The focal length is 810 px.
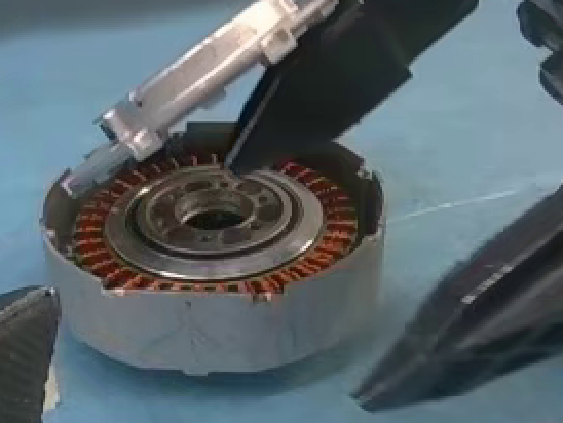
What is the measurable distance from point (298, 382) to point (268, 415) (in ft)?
0.046

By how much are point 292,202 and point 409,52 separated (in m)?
0.053

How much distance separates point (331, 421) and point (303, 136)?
70 millimetres

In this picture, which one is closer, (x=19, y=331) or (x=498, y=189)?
(x=19, y=331)

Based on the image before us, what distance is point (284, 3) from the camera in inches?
7.28

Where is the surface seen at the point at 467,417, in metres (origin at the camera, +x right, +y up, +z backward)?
(0.044, -0.050, -0.194)

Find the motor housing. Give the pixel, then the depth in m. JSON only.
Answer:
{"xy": [210, 263], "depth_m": 0.201}

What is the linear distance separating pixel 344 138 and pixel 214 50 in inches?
5.56

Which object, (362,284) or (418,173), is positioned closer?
(362,284)

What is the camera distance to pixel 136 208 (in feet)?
0.728

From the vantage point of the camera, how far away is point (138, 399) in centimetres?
19.9

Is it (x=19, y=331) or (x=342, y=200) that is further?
(x=342, y=200)

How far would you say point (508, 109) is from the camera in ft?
1.118

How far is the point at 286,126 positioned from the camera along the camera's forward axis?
0.198 metres

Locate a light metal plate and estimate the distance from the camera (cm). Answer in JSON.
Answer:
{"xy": [222, 56], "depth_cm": 18.3}

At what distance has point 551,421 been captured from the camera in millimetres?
192

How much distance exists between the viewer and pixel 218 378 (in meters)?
0.205

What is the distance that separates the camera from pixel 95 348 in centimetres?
19.9

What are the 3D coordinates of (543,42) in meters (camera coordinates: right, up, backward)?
(0.059, 0.039, -0.188)
